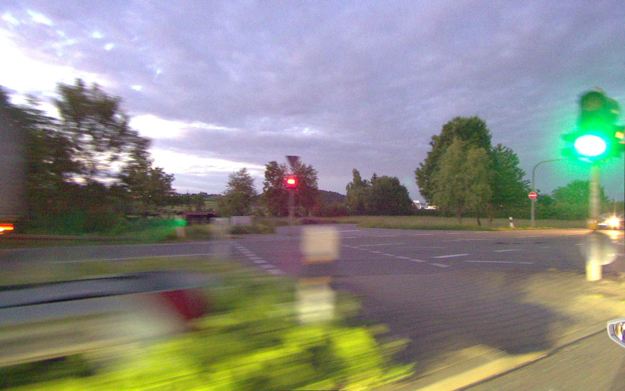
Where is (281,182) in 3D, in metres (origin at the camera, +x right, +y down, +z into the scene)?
(-8.36, -3.51, 79.31)

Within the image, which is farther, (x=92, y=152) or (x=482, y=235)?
(x=482, y=235)

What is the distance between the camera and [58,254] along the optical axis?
933cm

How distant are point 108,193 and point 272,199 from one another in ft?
209

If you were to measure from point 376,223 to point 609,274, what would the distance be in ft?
75.1

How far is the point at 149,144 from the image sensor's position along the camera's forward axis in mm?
16291

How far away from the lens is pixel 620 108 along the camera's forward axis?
585 centimetres

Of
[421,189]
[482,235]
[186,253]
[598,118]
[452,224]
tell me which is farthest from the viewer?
[421,189]

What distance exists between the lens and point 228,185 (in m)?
70.8

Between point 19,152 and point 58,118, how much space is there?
324 inches

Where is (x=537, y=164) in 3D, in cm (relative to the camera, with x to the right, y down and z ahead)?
(2009, -289, 2894)

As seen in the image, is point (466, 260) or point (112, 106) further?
point (112, 106)

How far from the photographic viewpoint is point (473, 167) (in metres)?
29.9

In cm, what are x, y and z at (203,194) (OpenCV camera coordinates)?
(-2353, -67, 6794)

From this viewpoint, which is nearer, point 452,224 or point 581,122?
point 581,122

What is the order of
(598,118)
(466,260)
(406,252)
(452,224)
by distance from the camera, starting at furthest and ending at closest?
(452,224) → (406,252) → (466,260) → (598,118)

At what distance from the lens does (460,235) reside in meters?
18.6

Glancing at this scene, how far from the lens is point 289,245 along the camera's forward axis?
40.3ft

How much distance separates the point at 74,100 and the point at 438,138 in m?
34.4

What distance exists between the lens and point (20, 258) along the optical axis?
8413 millimetres

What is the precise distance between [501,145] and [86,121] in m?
36.9

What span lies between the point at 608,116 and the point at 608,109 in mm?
132

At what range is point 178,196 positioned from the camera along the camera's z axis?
6314 centimetres
